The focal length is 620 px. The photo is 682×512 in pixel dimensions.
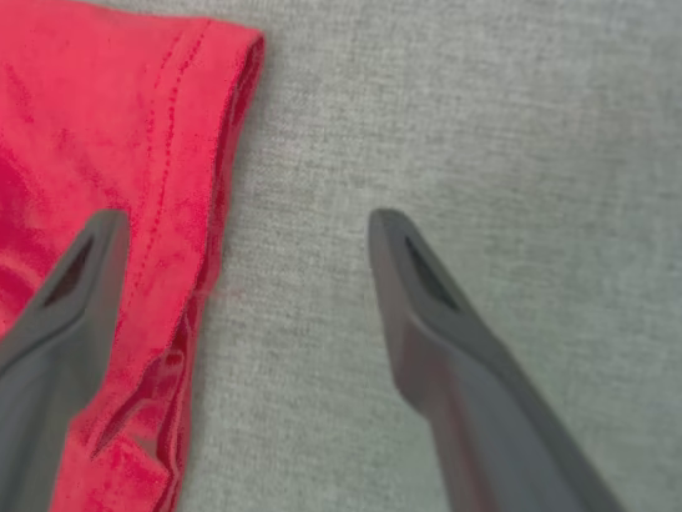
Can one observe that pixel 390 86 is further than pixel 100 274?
Yes

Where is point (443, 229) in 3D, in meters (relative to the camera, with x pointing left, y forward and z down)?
(-0.022, 0.143, -0.006)

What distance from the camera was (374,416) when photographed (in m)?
0.150

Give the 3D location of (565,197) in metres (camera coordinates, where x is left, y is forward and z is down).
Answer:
(-0.048, 0.141, -0.013)

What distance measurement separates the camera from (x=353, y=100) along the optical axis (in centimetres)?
14.1

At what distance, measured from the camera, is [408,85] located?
0.461 ft

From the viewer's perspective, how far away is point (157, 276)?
0.144 m

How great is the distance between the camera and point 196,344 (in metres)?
0.151

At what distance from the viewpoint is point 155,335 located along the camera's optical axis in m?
0.146

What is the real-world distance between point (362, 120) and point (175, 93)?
0.044 m

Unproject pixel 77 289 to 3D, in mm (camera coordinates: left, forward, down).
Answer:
(38, 84, 5)

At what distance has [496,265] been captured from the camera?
0.470 ft

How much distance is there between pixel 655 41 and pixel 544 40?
0.022 metres

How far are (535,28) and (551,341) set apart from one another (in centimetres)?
6.9

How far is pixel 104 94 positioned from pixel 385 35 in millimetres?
69

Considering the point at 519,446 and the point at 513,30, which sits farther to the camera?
the point at 513,30

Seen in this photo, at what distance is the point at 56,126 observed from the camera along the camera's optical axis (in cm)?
14.2

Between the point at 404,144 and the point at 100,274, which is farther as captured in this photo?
the point at 404,144

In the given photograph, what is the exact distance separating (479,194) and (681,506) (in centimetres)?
7.9

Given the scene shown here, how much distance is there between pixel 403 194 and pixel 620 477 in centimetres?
7.7

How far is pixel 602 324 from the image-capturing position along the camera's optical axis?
14.3 cm
